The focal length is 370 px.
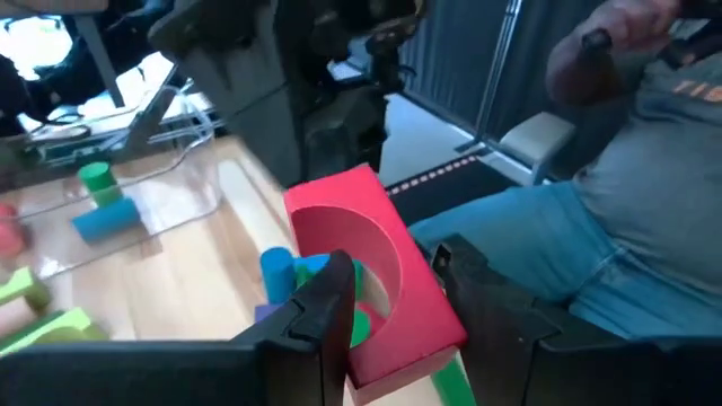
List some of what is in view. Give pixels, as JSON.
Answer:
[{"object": "red arch block", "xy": [378, 271]}]

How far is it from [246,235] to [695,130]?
2.128ft

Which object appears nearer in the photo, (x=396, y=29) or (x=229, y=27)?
(x=229, y=27)

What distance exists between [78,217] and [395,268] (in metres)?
0.418

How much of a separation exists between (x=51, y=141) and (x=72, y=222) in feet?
0.630

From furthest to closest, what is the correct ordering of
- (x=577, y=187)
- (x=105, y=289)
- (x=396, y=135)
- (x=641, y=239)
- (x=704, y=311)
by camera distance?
(x=396, y=135) → (x=577, y=187) → (x=641, y=239) → (x=704, y=311) → (x=105, y=289)

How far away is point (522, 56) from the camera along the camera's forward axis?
182.1 centimetres

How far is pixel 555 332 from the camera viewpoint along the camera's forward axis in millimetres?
60

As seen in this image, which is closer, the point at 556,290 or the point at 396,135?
the point at 556,290

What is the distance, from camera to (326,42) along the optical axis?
0.605ft

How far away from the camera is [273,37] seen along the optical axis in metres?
0.133

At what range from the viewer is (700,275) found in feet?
1.647

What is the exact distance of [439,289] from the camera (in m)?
0.090

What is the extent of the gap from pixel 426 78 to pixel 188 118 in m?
2.145

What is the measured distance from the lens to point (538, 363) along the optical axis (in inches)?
2.27

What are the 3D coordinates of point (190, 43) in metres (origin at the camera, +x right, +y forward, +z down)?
(-0.067, 0.139, -0.062)

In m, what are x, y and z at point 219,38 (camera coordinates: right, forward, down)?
(-0.056, 0.140, -0.065)

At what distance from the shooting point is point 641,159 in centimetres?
59.0
